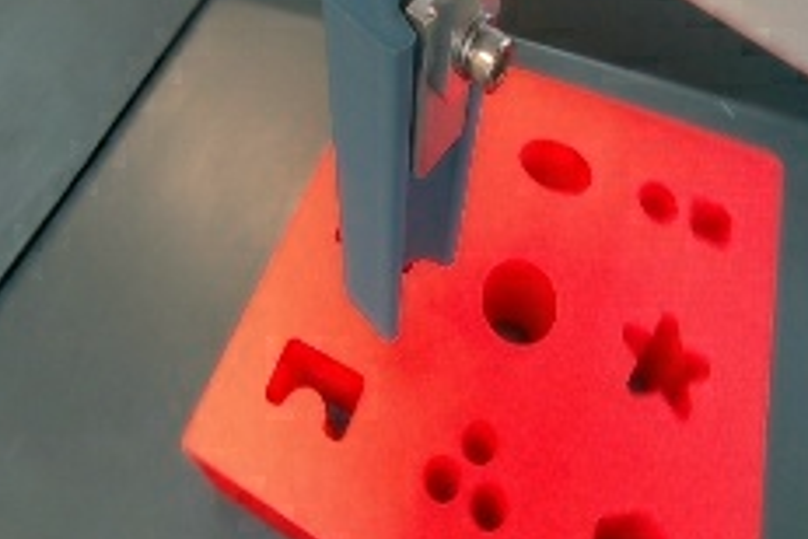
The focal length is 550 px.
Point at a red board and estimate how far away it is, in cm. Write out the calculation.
Location: (557, 460)
Opposite edges: (226, 354), (768, 387)
Size in pixels = sqrt((768 - 226)^2 + (387 - 354)^2) = 543 px
True size: about 24.2 cm
Distance = focal length * true size / size in pixels = 550 * 24.2 / 543 = 24.5 cm
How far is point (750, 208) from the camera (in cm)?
27.3
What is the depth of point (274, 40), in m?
0.434
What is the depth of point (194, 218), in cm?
36.2
